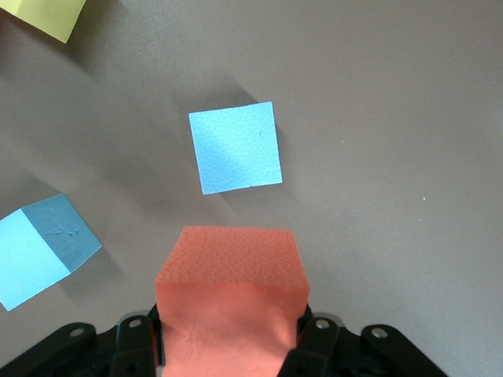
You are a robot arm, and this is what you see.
[request] Checking: how far is the yellow block located at 55,16 from my camera right now?
(A) 36 centimeters
(B) 23 centimeters
[reply] B
[request] How wide is the light blue block located at 234,139 from the gripper's point of view?
(A) 6 centimeters
(B) 3 centimeters
[reply] A
[request] the depth at the light blue block located at 234,139?
(A) 22 centimeters
(B) 5 centimeters
(C) 8 centimeters
(D) 14 centimeters
[reply] A
[request] Work out how far the orange block located at 233,287 is from the light blue block located at 234,139.
(A) 13 centimeters
(B) 8 centimeters
(C) 20 centimeters
[reply] A
